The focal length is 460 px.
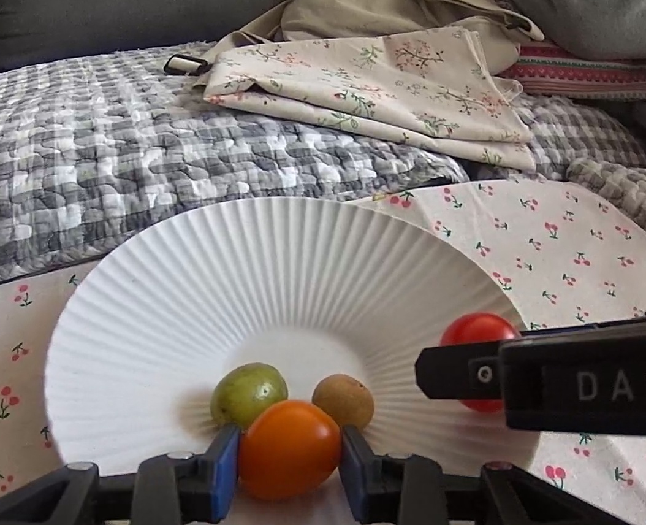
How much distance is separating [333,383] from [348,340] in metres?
0.049

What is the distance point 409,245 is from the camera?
25.2 cm

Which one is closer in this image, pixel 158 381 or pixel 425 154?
pixel 158 381

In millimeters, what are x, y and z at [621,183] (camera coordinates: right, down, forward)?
(292, -87, 374)

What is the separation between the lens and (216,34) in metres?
0.657

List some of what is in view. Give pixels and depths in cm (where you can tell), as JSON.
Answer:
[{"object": "checked quilt", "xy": [49, 173], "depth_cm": 26.8}, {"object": "red tomato", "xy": [475, 332]}, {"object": "orange tomato", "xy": [288, 447], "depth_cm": 12.9}, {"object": "small brown fruit", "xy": [343, 400], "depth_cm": 17.6}, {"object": "green fruit", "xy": [246, 392], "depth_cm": 16.9}, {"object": "white ribbed bowl", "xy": [284, 259], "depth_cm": 25.0}]

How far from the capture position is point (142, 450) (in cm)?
14.7

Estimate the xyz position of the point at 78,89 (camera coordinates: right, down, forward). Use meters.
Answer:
(-0.255, -0.196, 0.416)

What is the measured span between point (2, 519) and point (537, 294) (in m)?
0.305

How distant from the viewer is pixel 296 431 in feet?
0.432

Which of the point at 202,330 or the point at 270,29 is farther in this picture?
the point at 270,29

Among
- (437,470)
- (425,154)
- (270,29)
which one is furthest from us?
(270,29)

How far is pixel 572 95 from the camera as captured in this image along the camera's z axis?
20.38 inches

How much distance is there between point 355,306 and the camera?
238mm

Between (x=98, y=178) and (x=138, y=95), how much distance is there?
0.145 metres

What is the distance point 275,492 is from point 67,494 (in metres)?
0.075

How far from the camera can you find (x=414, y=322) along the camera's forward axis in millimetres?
227

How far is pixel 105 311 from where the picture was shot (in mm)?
191
